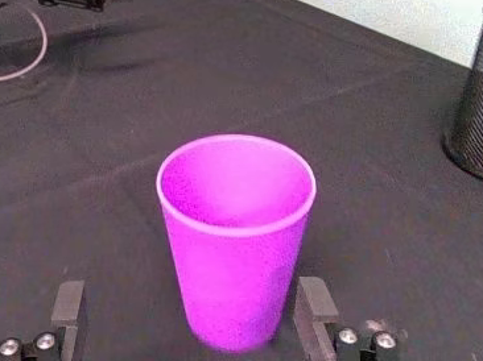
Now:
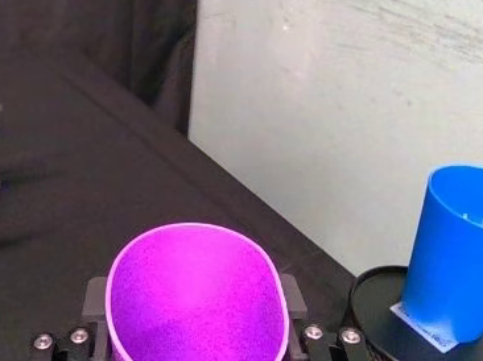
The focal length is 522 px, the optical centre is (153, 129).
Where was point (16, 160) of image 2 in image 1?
[128, 18]
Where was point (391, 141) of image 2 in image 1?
out of view
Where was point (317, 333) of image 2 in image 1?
on the gripper
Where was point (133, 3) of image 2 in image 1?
out of view
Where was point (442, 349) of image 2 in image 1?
out of view
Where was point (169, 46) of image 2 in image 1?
out of view
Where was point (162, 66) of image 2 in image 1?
out of view
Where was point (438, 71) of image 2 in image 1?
out of view
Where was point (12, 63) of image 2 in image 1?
out of view
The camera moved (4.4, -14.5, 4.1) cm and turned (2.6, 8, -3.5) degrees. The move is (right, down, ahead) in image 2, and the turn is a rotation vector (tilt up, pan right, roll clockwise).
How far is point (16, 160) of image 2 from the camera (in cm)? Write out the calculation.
Same point in image 1: (128, 18)
Lens distortion: small
Corrected for the turn = (128, 18) rotated by (-2.6, -8, 3.5) degrees = (61, 37)
Disparity in y = 37 − 160 = -123 px
Pixels from centre = 37 − 129 = -92 px
Depth = (focal length × move down − pixels from centre × move ahead) ÷ disparity = (522 × (-14.5) − (-92) × 4.1) ÷ (-123) = (-7569 − (-377.2)) ÷ (-123) = -7191.8 ÷ (-123) = 58.5 cm
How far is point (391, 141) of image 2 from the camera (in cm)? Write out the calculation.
Same point in image 1: out of view, so can't triangulate
Depth by eye ≈ 70.8 cm
